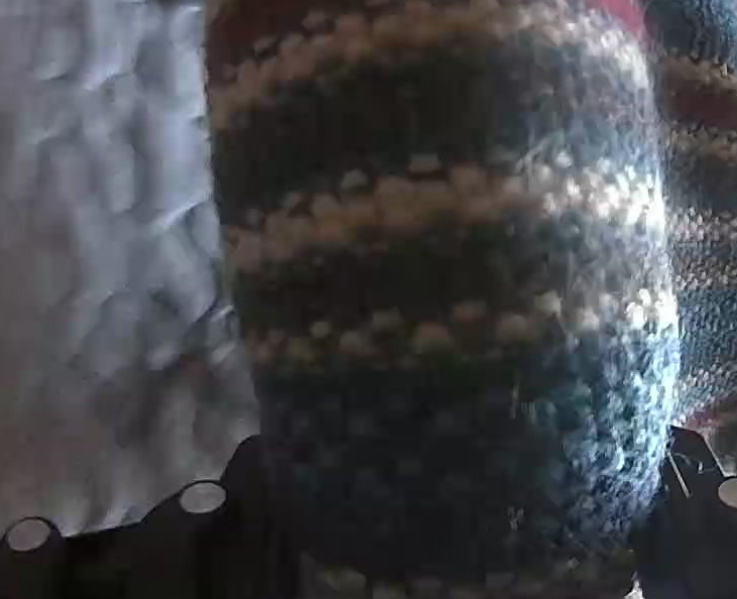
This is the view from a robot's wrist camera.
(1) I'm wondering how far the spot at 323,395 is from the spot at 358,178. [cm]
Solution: around 2.7cm
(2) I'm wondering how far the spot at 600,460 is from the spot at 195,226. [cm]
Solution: around 14.3cm
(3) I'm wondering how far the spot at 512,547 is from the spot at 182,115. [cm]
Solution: around 15.7cm
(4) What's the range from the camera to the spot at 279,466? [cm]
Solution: around 8.2cm
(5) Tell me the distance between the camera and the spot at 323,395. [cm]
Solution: around 7.6cm
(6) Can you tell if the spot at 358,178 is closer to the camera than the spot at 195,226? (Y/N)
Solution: Y
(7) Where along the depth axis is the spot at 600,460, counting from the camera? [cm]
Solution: around 7.5cm
